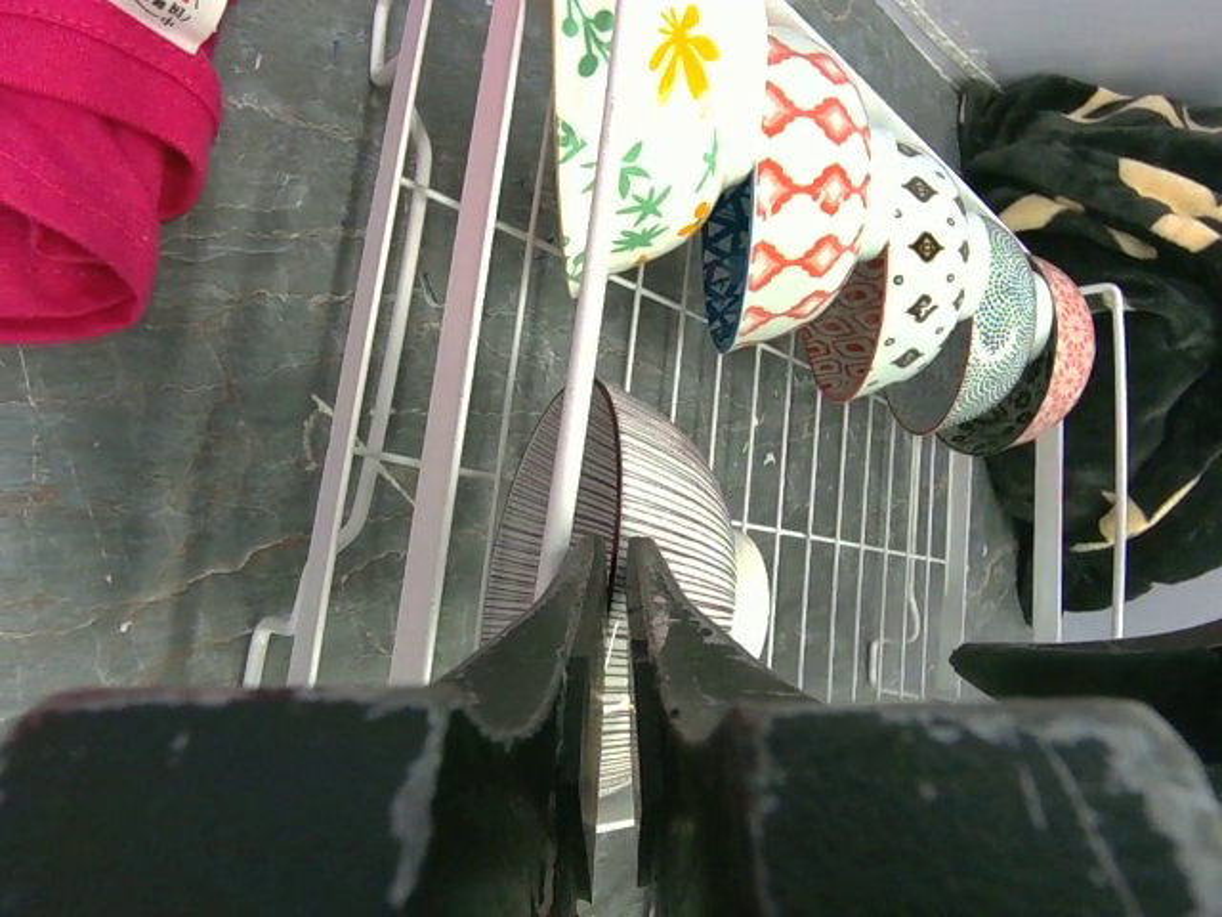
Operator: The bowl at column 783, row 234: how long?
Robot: around 9.0 centimetres
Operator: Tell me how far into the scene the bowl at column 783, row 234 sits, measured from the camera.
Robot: around 22.8 centimetres
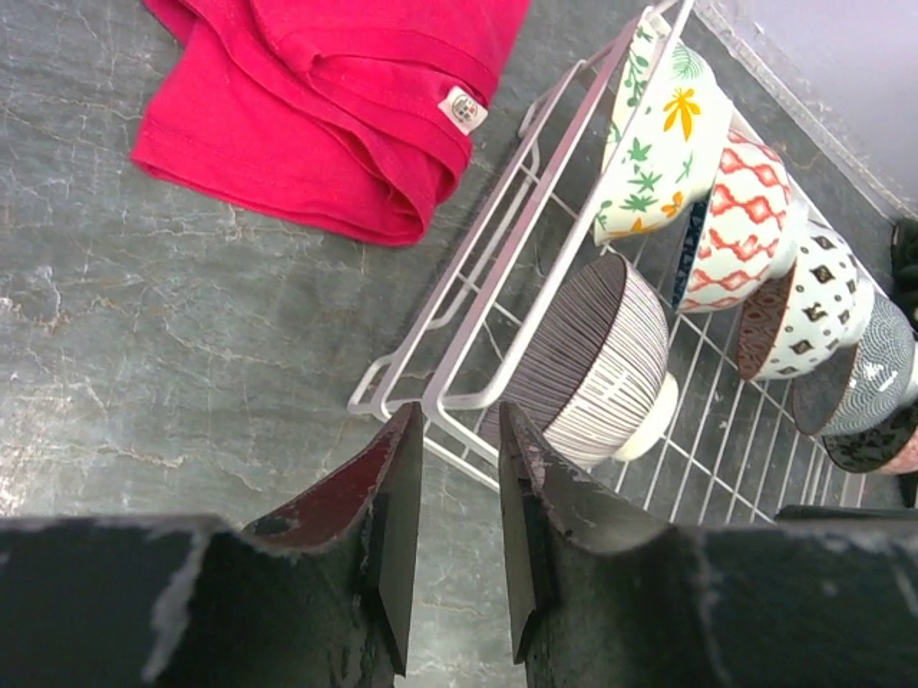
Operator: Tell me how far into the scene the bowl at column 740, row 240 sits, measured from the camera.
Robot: around 29.7 centimetres
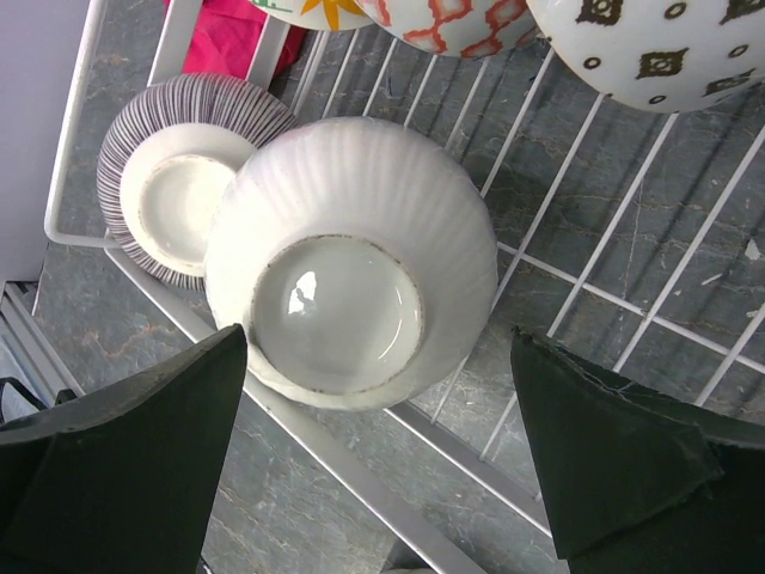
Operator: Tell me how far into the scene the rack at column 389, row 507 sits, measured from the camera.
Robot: around 15.1 centimetres
